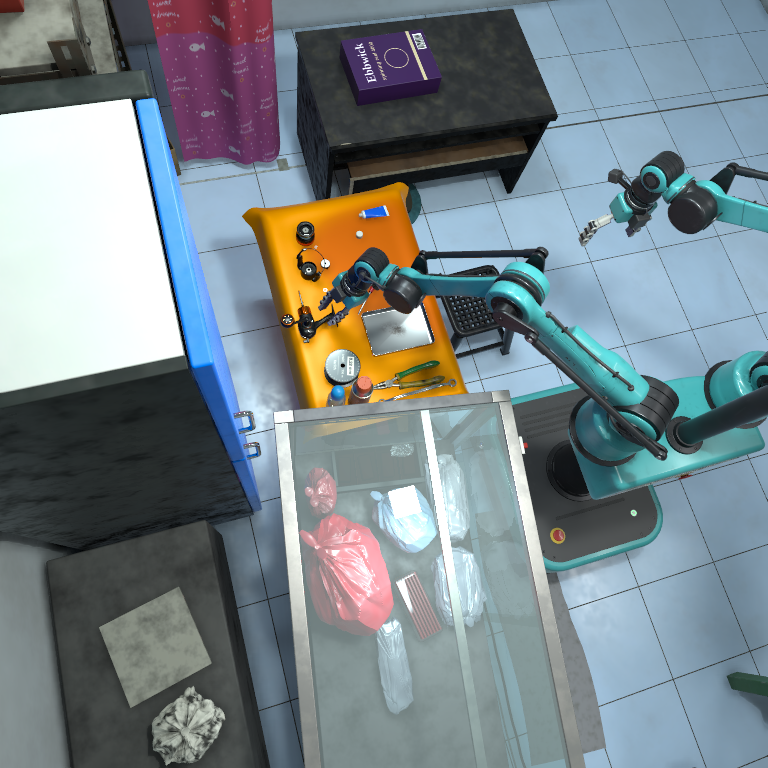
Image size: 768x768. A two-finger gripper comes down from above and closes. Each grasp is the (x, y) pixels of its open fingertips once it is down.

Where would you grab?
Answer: [[49, 63], [90, 55]]

